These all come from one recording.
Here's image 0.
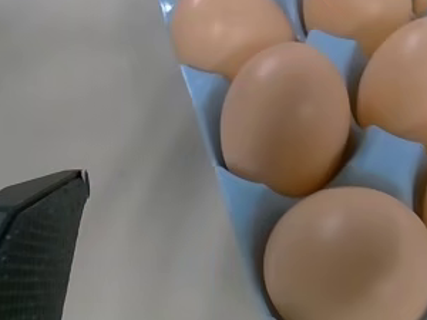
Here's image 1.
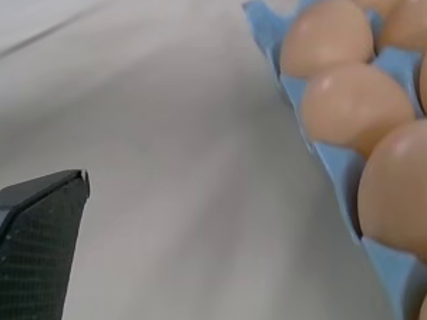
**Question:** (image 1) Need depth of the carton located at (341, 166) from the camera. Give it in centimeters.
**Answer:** 18.9 cm.

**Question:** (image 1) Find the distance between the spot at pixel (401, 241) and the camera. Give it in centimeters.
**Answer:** 16.5 cm.

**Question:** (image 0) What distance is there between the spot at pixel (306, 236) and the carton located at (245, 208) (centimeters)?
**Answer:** 2.3 cm.

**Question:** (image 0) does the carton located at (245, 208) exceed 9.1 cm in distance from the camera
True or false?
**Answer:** True.

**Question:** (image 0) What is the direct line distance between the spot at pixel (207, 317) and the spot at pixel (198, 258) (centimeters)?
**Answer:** 2.1 cm.

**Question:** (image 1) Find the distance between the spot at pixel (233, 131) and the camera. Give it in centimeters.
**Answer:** 26.7 cm.

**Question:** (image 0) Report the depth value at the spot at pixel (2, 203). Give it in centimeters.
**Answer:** 7.9 cm.

